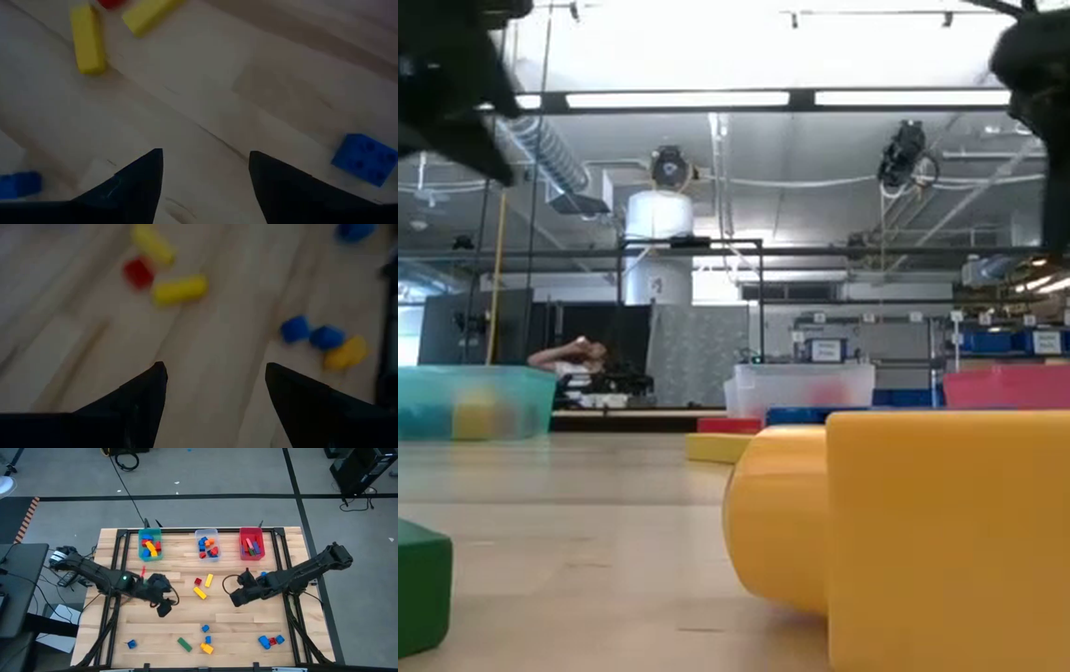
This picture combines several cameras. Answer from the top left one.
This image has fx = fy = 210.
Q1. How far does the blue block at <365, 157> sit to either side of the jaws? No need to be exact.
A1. Right 13 centimeters

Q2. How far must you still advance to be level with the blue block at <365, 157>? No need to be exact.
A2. 5 centimeters

